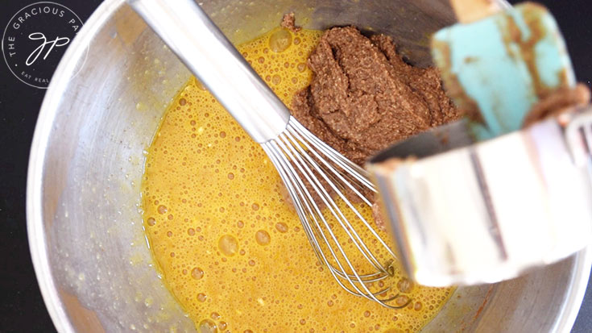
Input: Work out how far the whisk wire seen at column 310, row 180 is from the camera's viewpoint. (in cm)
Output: About 40.9 centimetres.
